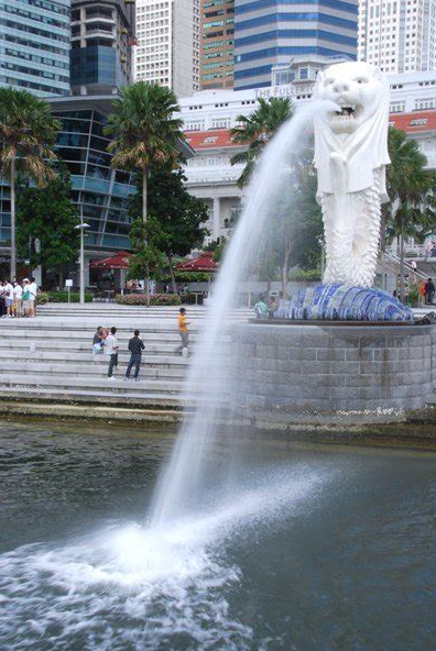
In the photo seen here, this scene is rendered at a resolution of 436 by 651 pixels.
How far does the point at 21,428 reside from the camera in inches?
623

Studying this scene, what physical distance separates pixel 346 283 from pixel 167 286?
37.0m

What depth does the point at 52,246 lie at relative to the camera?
44.3 m

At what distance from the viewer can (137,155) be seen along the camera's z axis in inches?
1593

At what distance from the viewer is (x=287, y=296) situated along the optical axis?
139ft

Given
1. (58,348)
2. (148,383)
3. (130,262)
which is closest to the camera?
(148,383)

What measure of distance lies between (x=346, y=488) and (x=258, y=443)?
3575 mm

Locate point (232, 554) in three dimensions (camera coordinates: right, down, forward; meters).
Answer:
(0.19, 2.87, 8.39)

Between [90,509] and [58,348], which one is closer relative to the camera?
[90,509]

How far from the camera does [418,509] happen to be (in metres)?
10.0

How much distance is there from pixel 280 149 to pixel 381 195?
11.6 feet

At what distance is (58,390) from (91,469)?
6212mm

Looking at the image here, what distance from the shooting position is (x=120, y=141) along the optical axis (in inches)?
1641

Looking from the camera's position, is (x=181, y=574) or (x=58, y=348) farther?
(x=58, y=348)

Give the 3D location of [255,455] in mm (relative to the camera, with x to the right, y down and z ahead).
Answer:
(758, 2603, 13366)

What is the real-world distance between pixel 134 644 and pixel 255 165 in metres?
34.6

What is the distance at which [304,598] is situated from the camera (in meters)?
7.27

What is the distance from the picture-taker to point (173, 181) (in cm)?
4683

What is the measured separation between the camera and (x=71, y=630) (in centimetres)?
660

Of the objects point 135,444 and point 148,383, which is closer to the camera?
point 135,444

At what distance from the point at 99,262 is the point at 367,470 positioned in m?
44.6

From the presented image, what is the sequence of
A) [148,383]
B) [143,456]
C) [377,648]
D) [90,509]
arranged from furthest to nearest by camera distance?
[148,383] → [143,456] → [90,509] → [377,648]

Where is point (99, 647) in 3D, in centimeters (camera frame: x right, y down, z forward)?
(-111, 303, 634)
